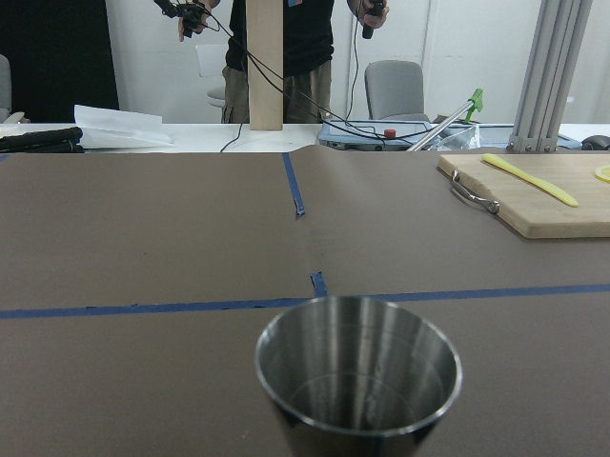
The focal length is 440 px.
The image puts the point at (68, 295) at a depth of 333 mm.
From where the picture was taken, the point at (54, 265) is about 373 mm away.
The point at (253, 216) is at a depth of 470 mm.
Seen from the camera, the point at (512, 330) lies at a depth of 304 mm.
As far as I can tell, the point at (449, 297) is 340 mm from the camera.
